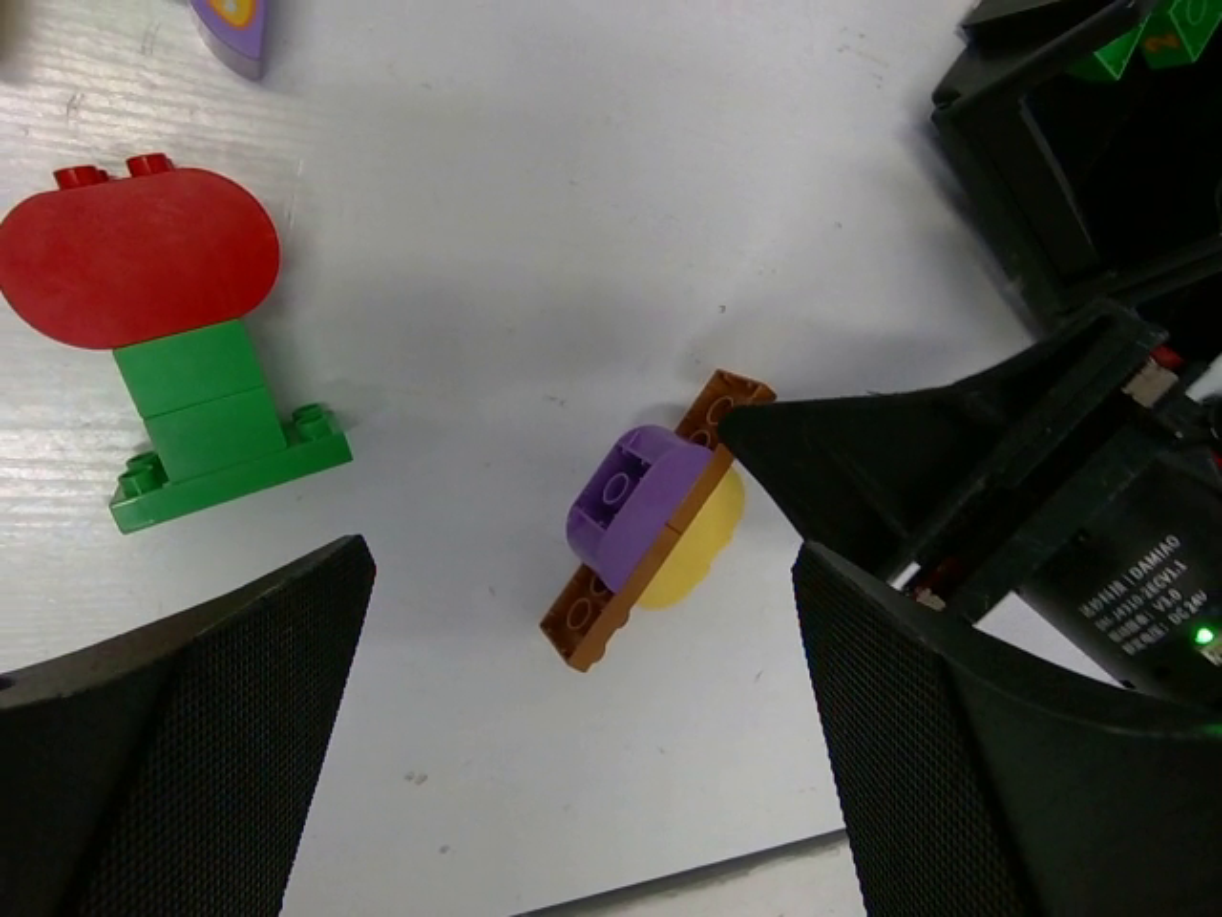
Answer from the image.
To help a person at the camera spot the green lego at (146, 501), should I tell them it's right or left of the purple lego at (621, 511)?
left
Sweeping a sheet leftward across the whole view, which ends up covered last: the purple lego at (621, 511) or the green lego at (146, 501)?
the green lego
